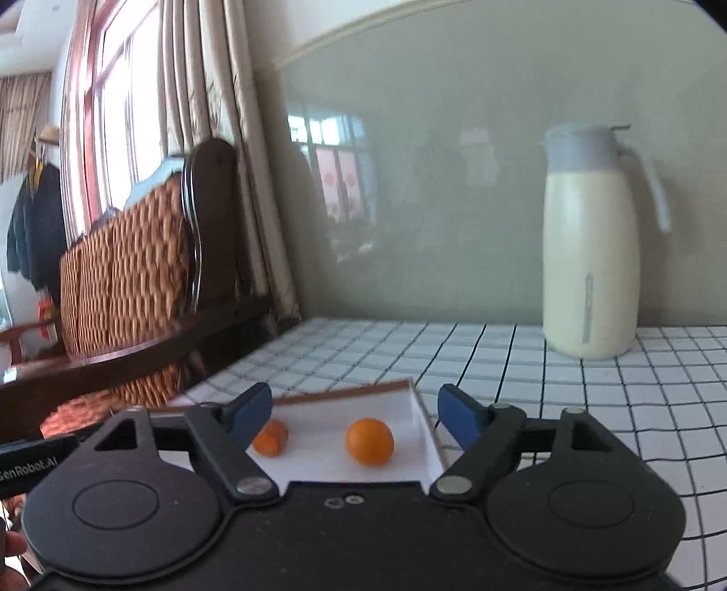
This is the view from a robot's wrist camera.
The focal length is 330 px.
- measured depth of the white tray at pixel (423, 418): 24.6 cm
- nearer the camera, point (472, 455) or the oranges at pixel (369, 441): point (472, 455)
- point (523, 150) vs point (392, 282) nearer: point (523, 150)
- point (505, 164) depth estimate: 43.5 cm
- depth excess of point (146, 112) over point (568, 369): 66.9 cm
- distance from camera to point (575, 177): 29.1 cm
